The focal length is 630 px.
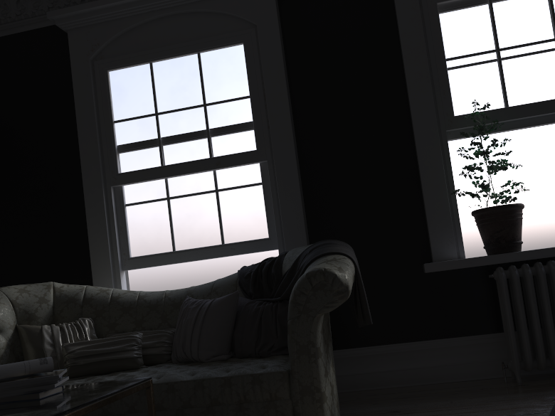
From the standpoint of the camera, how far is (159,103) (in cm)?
537

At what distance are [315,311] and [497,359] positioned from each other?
80.9 inches

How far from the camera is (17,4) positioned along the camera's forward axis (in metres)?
5.78

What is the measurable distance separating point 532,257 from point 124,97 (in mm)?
3508

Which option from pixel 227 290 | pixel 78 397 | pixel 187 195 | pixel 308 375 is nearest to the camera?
pixel 78 397

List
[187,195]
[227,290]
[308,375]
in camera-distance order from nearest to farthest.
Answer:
[308,375], [227,290], [187,195]

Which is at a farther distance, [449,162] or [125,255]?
[125,255]

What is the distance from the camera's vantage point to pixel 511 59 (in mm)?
4845

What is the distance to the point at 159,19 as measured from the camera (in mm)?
5443

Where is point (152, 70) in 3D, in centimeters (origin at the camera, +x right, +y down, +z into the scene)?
(-106, -117, 541)

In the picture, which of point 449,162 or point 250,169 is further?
point 250,169

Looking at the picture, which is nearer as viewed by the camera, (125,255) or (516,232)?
(516,232)

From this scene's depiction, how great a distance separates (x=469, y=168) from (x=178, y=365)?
246cm

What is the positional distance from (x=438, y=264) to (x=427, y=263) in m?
0.08

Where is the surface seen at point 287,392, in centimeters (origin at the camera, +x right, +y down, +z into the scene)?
(5, 99, 334)

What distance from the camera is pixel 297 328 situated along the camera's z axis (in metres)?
3.36

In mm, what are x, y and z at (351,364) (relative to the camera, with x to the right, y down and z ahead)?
(582, 1227, 4893)

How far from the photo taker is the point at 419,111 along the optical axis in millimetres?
4885

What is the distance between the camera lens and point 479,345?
4.73 meters

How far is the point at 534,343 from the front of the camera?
4418 millimetres

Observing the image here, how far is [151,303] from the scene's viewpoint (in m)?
4.61

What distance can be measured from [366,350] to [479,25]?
2.65 metres

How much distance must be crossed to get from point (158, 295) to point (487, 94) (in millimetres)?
2918
